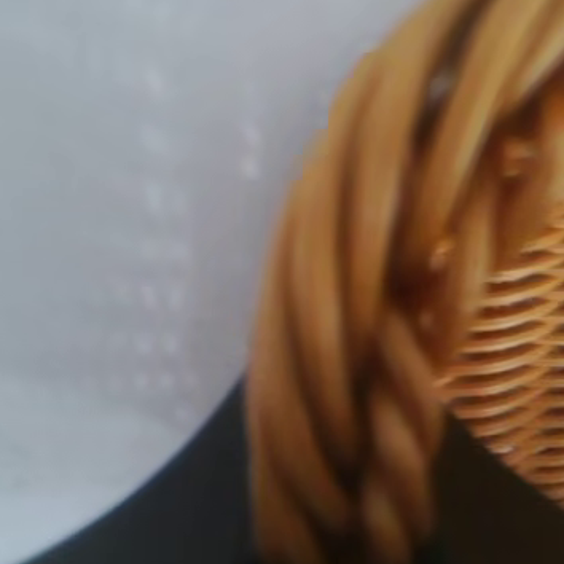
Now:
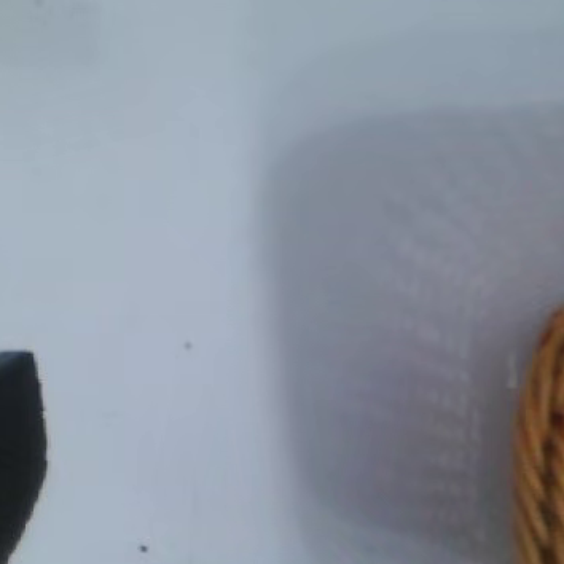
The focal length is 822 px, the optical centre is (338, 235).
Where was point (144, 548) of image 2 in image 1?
out of view
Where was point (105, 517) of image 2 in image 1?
out of view
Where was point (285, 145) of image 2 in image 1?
out of view
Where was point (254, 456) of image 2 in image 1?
out of view
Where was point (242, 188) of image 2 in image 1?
out of view
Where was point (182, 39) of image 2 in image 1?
out of view
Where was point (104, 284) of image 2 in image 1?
out of view
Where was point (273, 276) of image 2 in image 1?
out of view
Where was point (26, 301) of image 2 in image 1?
out of view
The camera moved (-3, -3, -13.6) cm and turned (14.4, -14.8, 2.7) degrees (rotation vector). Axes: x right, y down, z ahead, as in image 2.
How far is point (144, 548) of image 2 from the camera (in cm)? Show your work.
Same point in image 1: out of view, so can't triangulate
Depth by eye ~ 28.6 cm
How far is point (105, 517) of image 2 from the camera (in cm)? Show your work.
Same point in image 1: out of view, so can't triangulate
Depth by eye ~ 28.3 cm
